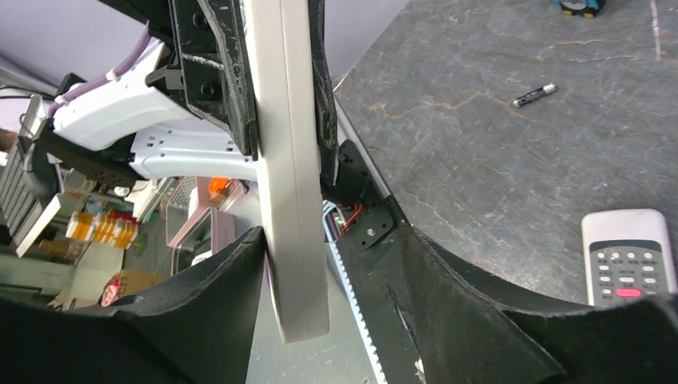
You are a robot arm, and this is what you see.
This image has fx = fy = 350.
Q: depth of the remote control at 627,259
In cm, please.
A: Approx. 27.1 cm
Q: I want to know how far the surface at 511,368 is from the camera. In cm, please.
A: Approx. 5.9 cm
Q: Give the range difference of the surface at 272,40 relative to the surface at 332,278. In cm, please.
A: Approx. -41.2 cm
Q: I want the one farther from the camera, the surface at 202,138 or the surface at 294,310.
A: The surface at 202,138
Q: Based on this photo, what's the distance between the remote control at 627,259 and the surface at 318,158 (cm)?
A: Approx. 29.1 cm
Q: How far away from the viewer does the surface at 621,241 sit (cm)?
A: Approx. 27.8 cm
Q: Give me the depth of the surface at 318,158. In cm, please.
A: Approx. 11.4 cm
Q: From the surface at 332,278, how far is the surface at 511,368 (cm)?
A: Approx. 47.0 cm
